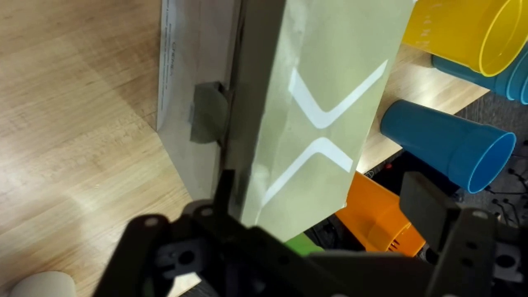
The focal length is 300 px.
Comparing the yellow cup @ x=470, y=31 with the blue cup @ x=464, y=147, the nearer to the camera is the yellow cup.
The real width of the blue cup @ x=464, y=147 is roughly 7.7 cm.
